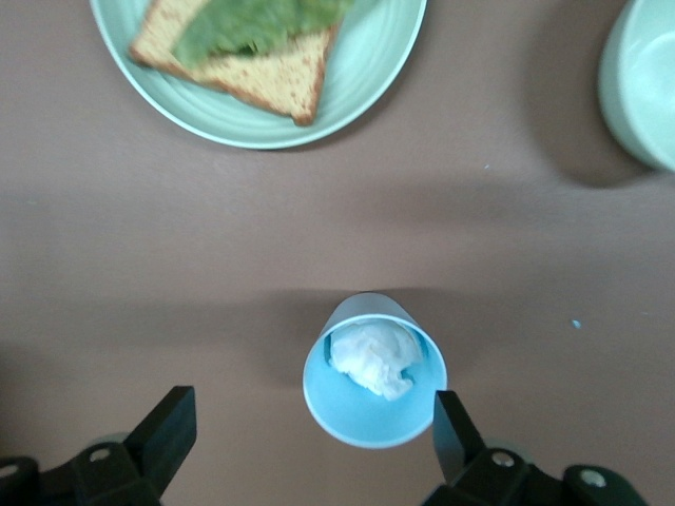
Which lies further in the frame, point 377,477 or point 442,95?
point 377,477

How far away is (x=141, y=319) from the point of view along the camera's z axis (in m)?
0.300

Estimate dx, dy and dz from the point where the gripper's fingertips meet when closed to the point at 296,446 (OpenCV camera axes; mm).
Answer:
(-24, 85, 153)

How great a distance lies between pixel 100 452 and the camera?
104 mm

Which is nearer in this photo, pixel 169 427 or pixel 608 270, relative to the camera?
pixel 169 427

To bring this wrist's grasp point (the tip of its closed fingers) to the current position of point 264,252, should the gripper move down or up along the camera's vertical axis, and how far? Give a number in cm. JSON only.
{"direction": "up", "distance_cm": 6.6}

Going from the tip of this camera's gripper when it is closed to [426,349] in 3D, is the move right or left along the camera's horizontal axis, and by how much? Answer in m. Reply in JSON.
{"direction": "right", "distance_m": 0.063}

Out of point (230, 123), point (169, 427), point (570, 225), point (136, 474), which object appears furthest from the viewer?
point (570, 225)

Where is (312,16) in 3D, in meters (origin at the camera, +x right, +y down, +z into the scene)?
(-0.016, -0.137, 0.231)

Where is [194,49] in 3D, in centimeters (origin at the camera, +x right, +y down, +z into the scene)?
(-8.2, -11.8, 22.9)

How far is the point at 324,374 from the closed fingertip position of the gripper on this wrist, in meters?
0.093

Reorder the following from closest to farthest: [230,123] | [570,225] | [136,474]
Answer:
[136,474], [230,123], [570,225]

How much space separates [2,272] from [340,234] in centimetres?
24.7

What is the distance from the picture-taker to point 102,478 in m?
0.094

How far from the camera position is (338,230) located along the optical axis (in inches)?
11.22

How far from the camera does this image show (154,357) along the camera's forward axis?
30.5cm

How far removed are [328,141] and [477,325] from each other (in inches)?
6.61

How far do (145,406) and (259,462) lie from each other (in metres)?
0.099

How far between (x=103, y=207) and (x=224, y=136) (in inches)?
4.16

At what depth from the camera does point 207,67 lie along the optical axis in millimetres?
240

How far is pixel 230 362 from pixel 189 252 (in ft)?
0.285

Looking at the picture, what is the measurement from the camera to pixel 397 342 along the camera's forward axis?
253 mm

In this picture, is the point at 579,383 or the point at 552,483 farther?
the point at 579,383

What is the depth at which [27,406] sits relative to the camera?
1.032ft

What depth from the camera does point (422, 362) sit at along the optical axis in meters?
0.253

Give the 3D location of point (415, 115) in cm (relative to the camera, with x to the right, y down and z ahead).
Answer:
(4.9, -9.4, 27.0)

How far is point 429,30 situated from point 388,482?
0.331m
